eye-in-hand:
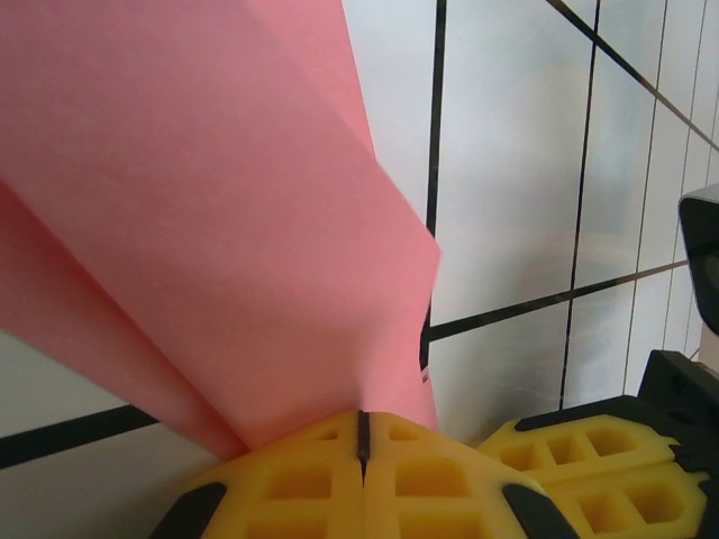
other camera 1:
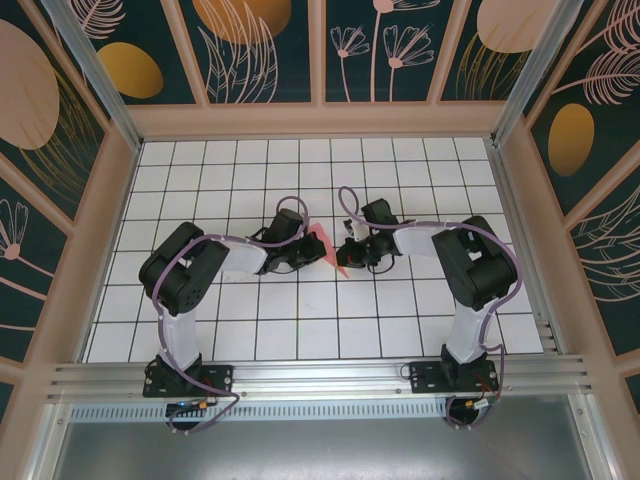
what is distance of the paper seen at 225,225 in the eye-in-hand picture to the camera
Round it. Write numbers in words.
Seven centimetres.
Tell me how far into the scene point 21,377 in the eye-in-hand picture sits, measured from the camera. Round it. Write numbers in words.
Five centimetres.
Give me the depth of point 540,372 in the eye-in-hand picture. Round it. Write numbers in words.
Seventeen centimetres.
